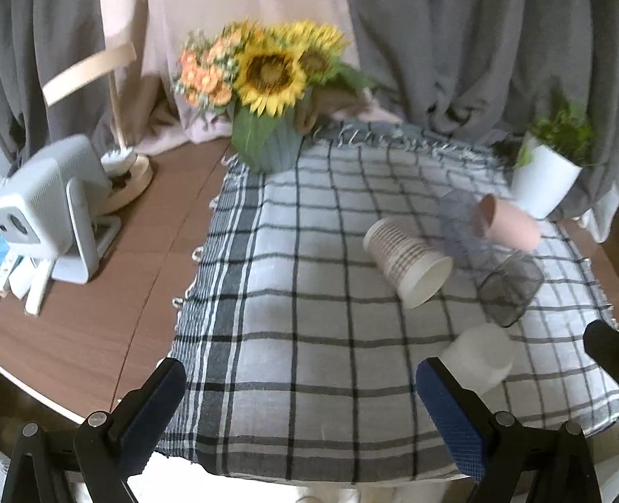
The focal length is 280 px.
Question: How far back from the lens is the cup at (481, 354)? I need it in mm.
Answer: 206

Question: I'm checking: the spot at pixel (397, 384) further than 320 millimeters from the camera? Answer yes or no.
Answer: no

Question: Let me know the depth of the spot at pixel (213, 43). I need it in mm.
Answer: 278

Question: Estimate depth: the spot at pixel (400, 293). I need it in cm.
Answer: 28.6

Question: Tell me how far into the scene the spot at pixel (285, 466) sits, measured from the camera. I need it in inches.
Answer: 7.6

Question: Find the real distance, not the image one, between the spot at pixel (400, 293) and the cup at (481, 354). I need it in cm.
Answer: 10.9

